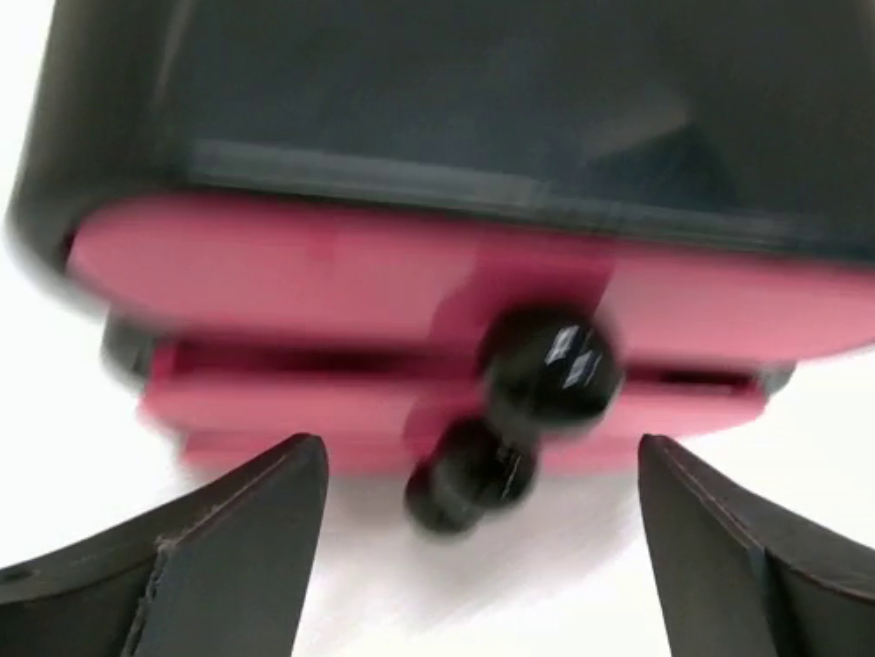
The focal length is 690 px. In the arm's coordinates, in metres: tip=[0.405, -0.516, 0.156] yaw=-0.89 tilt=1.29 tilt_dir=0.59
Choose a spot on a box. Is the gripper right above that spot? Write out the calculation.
Box: pixel (468, 83)
Going straight down, the gripper lands at: (480, 448)
Gap right in the image: about -0.016 m
Gap up in the image: about 0.049 m
Image right, in the arm's axes = (cos(yaw), sin(yaw)) = (cos(-0.89), sin(-0.89)) = (0.629, -0.777)
Image up, in the arm's axes = (-sin(yaw), cos(yaw)) = (0.777, 0.629)
Move = gap right * image right + gap up * image up = -0.016 * (0.629, -0.777) + 0.049 * (0.777, 0.629) = (0.028, 0.043) m
New position = tip + move = (0.405, -0.516) + (0.028, 0.043) = (0.433, -0.473) m
Distance to move = sqrt(0.028^2 + 0.043^2) = 0.051 m
Lined up (within 0.02 m)? 0.051 >= 0.02, so no
